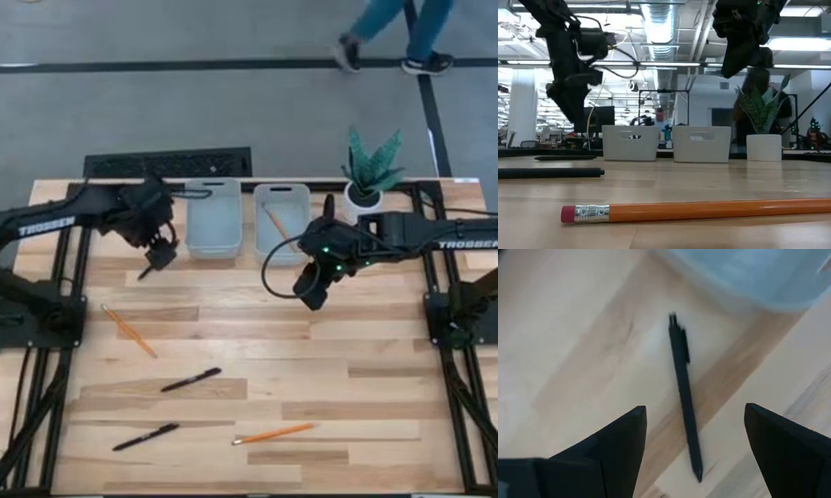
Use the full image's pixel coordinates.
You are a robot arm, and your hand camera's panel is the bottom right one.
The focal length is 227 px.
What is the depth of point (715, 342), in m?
0.190
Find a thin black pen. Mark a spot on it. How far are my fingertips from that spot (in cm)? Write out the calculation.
Where the fingertips would meet: at (694, 414), depth ≈ 11.0 cm
Thin black pen: at (684, 387), depth ≈ 19.1 cm
Forward = object depth − fingertip depth = 19.1 − 11.0 = 8.1 cm
Right of the fingertips ≈ -0.1 cm
Down from the fingertips ≈ -0.9 cm
Total distance = √(forward² + right² + down²) = √(8.1² + (-0.1)² + (-0.9)²) = 8.2 cm
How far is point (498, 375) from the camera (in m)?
0.200
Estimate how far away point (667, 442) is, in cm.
19.9
